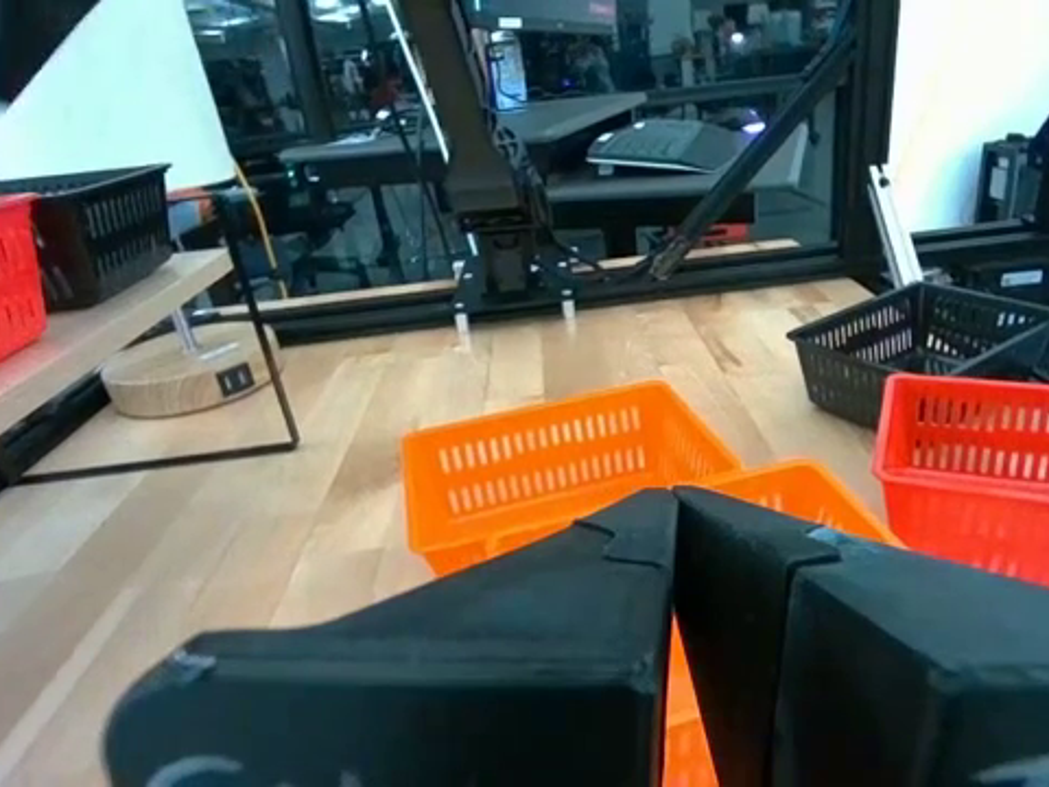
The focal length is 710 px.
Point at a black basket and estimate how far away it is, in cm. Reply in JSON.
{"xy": [934, 329], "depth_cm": 53.4}
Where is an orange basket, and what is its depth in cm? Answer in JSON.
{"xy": [516, 471], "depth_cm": 41.1}
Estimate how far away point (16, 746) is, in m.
0.291
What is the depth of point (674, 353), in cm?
59.8
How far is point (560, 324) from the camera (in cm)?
68.0
